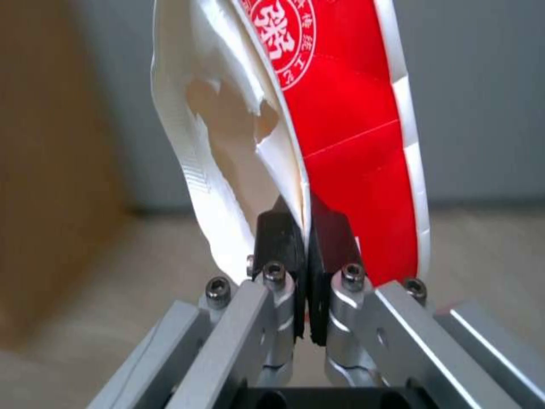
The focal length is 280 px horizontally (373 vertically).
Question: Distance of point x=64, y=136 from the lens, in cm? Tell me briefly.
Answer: From the lens, point x=64, y=136 is about 49.7 cm away.

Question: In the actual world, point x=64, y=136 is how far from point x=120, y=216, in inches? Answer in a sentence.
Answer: The vector from point x=64, y=136 to point x=120, y=216 has a length of 7.2 in.

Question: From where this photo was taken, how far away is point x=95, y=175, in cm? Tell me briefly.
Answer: The camera is separated from point x=95, y=175 by 56.7 cm.

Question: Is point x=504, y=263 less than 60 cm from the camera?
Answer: yes

